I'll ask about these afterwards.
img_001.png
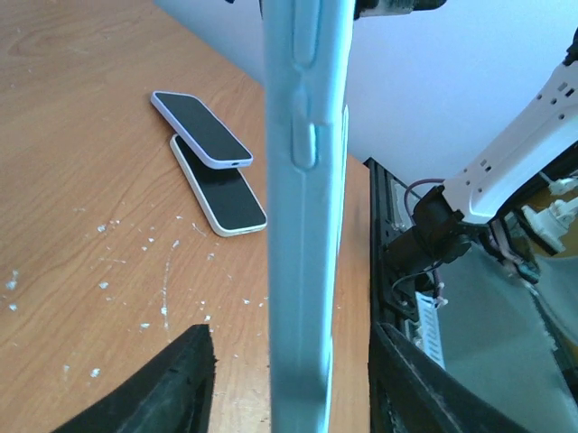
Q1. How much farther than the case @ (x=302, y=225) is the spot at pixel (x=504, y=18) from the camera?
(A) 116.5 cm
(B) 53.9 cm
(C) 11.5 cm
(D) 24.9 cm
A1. B

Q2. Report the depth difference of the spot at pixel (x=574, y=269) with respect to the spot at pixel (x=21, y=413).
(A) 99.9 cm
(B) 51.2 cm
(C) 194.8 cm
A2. A

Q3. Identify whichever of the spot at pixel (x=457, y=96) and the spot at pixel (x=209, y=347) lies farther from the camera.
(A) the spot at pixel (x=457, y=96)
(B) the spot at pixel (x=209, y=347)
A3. A

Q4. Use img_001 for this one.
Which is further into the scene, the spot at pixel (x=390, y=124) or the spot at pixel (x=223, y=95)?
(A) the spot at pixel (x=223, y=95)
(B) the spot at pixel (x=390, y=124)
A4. B

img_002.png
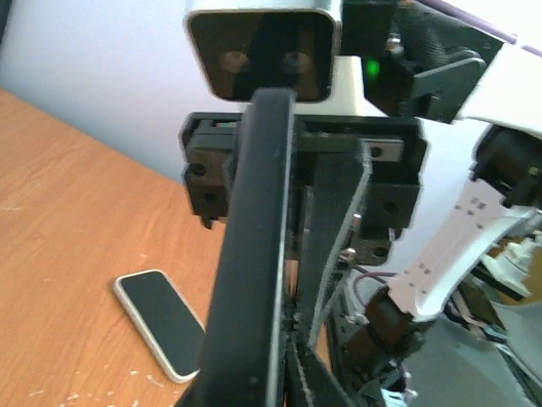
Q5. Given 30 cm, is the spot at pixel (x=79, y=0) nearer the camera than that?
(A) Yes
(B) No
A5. B

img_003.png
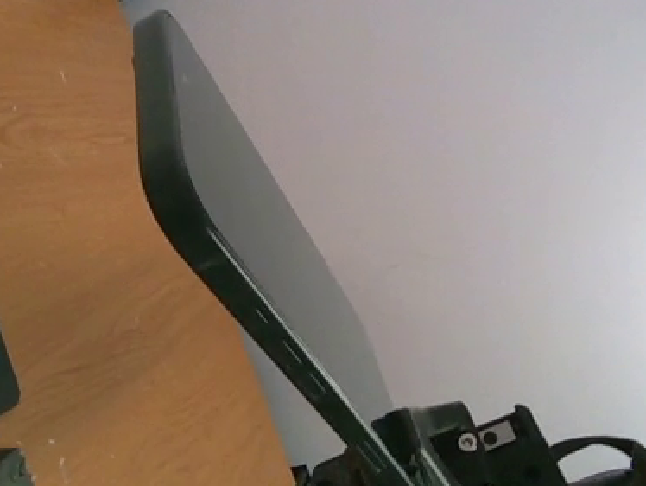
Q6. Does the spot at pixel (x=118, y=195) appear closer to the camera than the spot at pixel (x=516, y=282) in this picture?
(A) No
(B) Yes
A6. B

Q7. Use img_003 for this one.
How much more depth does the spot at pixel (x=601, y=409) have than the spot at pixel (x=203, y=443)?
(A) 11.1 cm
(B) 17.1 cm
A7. B

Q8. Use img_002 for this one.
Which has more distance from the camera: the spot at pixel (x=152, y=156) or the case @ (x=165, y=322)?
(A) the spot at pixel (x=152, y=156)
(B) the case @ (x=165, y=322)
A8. A

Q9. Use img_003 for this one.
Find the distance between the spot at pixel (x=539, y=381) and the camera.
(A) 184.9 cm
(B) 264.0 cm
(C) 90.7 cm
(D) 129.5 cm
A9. C

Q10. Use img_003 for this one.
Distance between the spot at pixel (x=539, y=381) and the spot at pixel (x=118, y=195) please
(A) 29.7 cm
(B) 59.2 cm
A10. B

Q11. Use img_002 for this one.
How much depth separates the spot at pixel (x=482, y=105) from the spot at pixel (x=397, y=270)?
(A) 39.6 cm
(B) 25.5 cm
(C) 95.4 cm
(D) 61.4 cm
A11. D

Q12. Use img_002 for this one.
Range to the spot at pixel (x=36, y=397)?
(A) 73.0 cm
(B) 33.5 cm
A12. B

